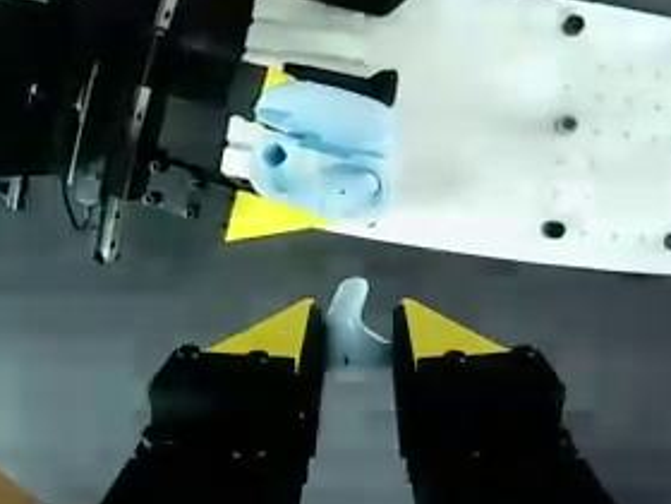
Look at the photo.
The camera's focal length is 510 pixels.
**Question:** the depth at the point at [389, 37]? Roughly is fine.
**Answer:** Approx. 28 cm

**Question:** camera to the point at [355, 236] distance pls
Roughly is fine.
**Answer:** Approx. 30 cm

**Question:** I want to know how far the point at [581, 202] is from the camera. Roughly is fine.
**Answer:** Approx. 27 cm

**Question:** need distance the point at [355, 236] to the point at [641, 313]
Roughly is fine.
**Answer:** Approx. 18 cm

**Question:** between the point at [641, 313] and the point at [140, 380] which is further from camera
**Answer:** The point at [140, 380]

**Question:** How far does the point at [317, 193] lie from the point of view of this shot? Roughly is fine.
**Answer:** Approx. 17 cm

